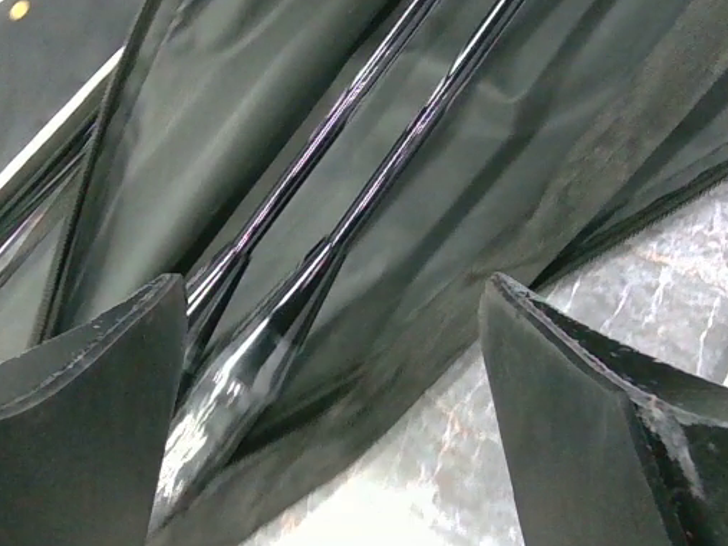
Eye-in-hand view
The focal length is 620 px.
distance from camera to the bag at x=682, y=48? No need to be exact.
190 mm
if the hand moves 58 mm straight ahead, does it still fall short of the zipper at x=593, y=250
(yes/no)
no
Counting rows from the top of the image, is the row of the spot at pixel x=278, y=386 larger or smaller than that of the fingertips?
larger
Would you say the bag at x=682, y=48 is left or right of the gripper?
right
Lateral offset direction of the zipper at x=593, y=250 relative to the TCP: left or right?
right
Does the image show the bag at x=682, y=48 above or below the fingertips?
above
